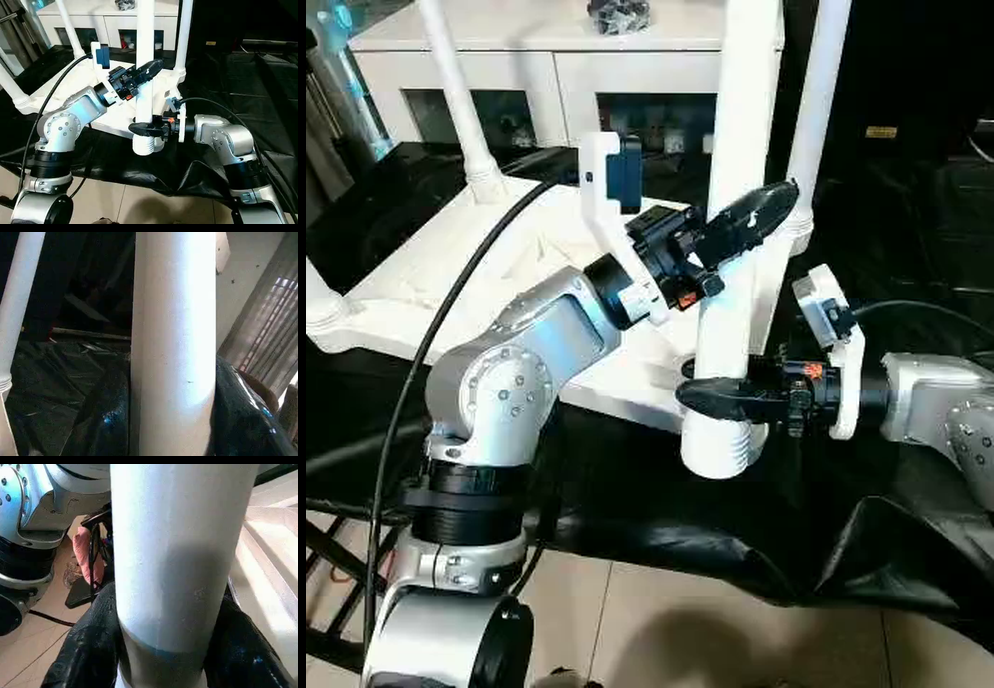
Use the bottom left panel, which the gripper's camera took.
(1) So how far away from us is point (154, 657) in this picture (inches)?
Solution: 2.8 inches
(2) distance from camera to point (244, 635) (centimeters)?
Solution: 6.8 centimeters
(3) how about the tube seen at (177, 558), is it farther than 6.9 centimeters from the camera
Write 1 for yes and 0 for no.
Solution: 0
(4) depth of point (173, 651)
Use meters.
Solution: 0.068 meters
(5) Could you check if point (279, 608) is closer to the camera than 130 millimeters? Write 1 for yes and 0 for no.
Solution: 0
